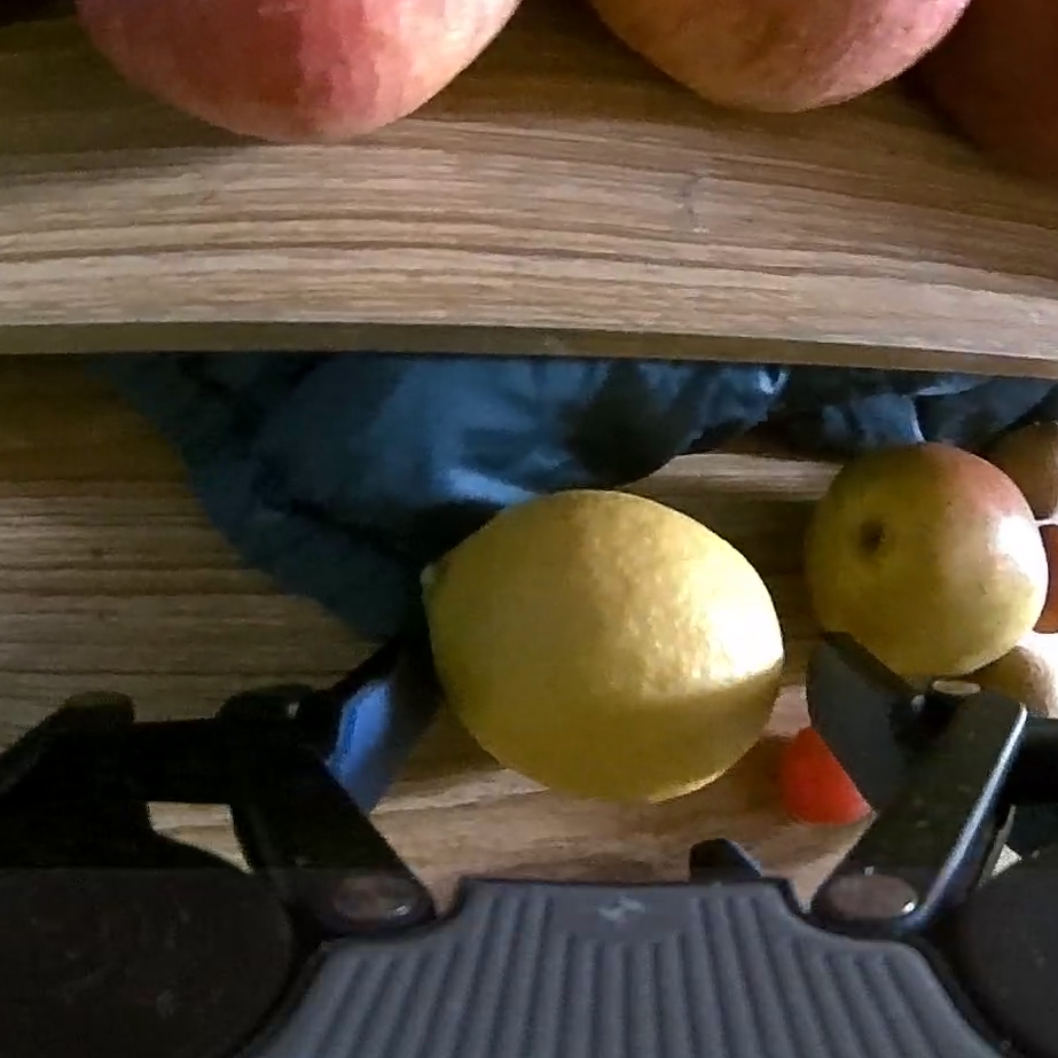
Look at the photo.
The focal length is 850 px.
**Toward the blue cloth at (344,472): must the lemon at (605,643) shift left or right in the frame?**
Left

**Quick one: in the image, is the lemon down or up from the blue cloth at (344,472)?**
Down

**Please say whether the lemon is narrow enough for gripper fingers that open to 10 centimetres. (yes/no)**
Yes

